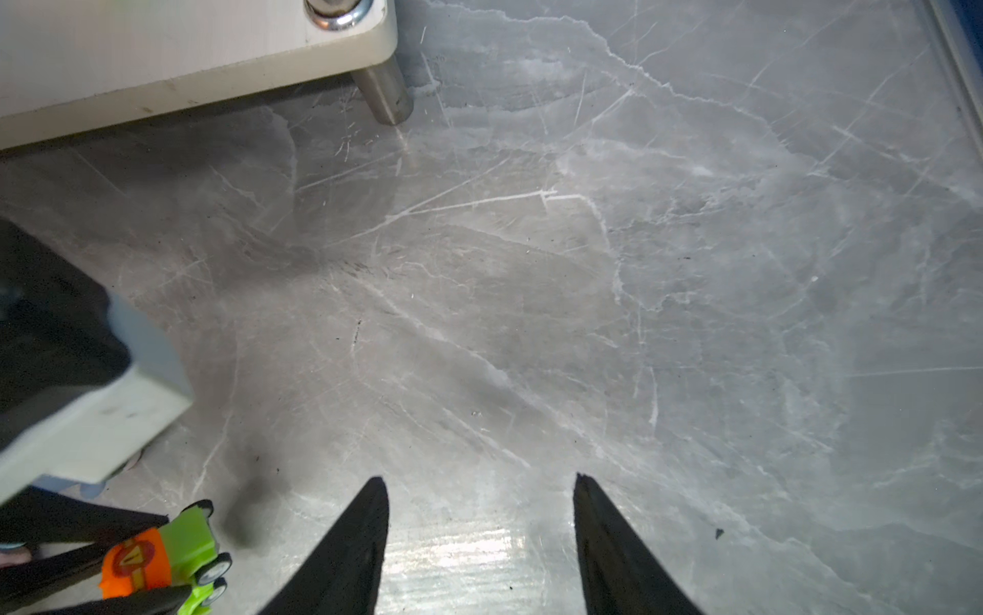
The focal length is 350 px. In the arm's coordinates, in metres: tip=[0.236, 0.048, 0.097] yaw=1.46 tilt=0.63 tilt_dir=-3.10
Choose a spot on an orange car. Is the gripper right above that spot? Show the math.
Orange car: at (154, 559)
Going straight down, the gripper lands at: (495, 429)
Gap right in the image: about -0.129 m
Gap up in the image: about -0.037 m
Image right, in the arm's axes = (cos(yaw), sin(yaw)) = (cos(1.46), sin(1.46)) = (0.111, 0.994)
Image up, in the arm's axes = (-sin(yaw), cos(yaw)) = (-0.994, 0.111)
Move = gap right * image right + gap up * image up = -0.129 * (0.111, 0.994) + (-0.037) * (-0.994, 0.111) = (0.022, -0.132) m
Target = tip + move = (0.236, 0.048) + (0.022, -0.132) = (0.258, -0.084) m
Distance to move = sqrt(0.022^2 + (-0.132)^2) = 0.134 m
Lined up (within 0.02 m)? 0.134 >= 0.02, so no
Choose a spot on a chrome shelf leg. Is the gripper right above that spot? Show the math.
Chrome shelf leg: at (383, 90)
Going straight down, the gripper lands at: (495, 429)
Gap right in the image: about -0.057 m
Gap up in the image: about 0.166 m
Image right, in the arm's axes = (cos(yaw), sin(yaw)) = (cos(1.46), sin(1.46)) = (0.111, 0.994)
Image up, in the arm's axes = (-sin(yaw), cos(yaw)) = (-0.994, 0.111)
Move = gap right * image right + gap up * image up = -0.057 * (0.111, 0.994) + 0.166 * (-0.994, 0.111) = (-0.171, -0.038) m
Target = tip + move = (0.236, 0.048) + (-0.171, -0.038) = (0.065, 0.010) m
Distance to move = sqrt((-0.171)^2 + (-0.038)^2) = 0.175 m
Lined up (within 0.02 m)? 0.175 >= 0.02, so no
